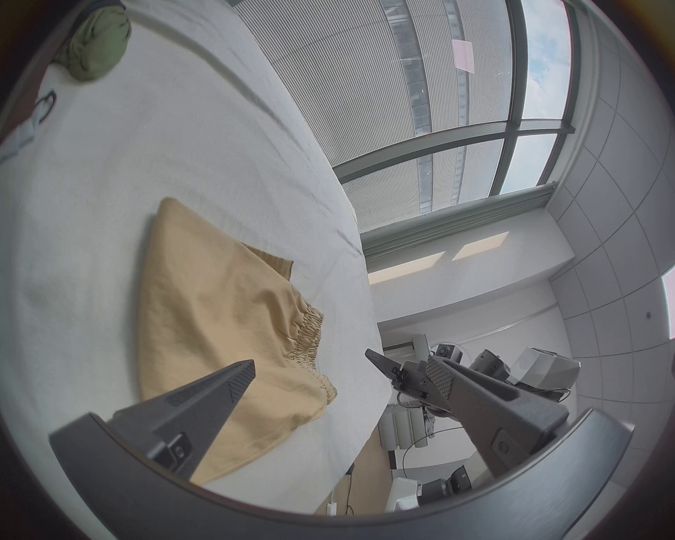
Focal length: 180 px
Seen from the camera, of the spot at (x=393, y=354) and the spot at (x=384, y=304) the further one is the spot at (x=393, y=354).
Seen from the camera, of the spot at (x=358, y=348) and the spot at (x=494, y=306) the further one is the spot at (x=494, y=306).
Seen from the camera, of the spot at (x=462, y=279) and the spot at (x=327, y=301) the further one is the spot at (x=462, y=279).
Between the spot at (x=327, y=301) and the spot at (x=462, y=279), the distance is 6.2 feet.
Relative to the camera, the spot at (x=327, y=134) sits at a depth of 3.5 feet.
